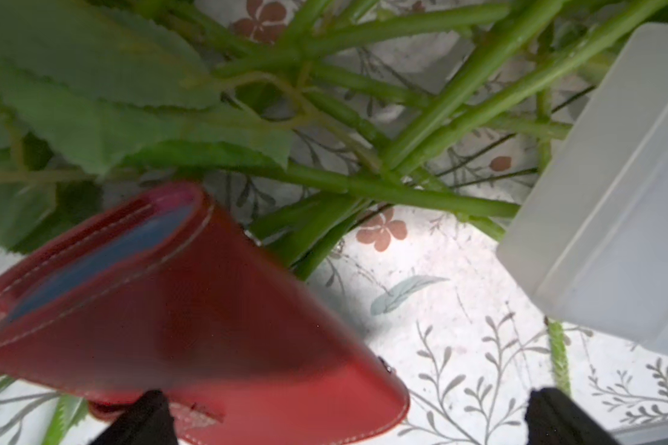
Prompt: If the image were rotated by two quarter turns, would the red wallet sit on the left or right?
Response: right

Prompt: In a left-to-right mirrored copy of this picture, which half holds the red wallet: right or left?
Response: right

